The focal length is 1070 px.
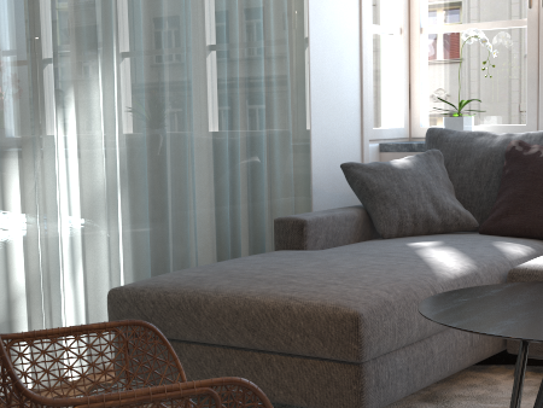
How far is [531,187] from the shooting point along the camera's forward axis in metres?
4.37

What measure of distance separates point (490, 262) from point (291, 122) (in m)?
1.29

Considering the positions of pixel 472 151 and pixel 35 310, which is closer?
pixel 35 310

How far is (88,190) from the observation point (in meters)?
3.68

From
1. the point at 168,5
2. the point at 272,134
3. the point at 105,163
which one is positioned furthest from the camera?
the point at 272,134

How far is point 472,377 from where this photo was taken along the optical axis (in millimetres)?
3773

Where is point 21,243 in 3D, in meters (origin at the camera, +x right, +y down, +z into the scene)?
(-0.81, 0.13, 3.43)

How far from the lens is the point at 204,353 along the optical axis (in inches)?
129

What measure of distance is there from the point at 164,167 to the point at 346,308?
1.26 m

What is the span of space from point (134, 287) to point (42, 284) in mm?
317

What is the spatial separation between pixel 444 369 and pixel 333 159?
5.87ft

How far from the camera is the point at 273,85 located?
4.58m

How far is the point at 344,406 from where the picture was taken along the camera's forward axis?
9.86 feet

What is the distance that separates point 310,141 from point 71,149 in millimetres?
1497

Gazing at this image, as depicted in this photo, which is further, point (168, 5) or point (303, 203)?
point (303, 203)

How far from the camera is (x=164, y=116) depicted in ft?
13.1

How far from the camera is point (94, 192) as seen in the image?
3.71 meters

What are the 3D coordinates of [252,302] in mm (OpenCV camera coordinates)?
(-56, 293, 3166)

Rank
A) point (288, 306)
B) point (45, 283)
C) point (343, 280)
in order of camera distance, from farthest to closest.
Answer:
point (45, 283) > point (343, 280) > point (288, 306)

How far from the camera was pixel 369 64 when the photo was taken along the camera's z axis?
5.24 meters

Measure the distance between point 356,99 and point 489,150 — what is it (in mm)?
774

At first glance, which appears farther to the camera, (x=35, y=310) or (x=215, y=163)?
(x=215, y=163)

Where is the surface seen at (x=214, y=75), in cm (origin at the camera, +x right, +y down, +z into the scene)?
(-23, -50, 425)
